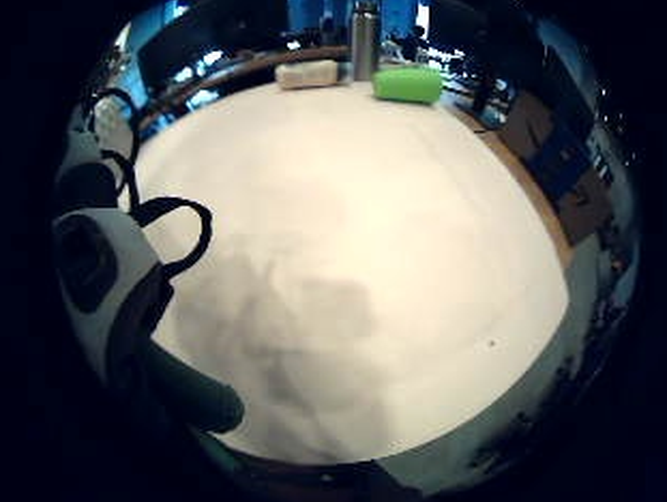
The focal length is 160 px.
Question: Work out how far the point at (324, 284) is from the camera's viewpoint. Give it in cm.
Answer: The point at (324, 284) appears at a camera distance of 11.7 cm.

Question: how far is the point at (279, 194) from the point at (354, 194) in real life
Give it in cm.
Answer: Measured in 3D, the distance from the point at (354, 194) to the point at (279, 194) is 7.0 cm.

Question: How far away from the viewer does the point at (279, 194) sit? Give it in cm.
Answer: The z-distance from the camera to the point at (279, 194) is 14.5 cm.

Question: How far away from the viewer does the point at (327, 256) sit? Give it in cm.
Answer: Along the camera's viewing axis, the point at (327, 256) is 12.3 cm out.

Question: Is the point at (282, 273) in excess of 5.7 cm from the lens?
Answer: Yep.

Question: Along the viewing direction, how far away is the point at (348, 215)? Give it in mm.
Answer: From where the picture was taken, the point at (348, 215) is about 133 mm away.

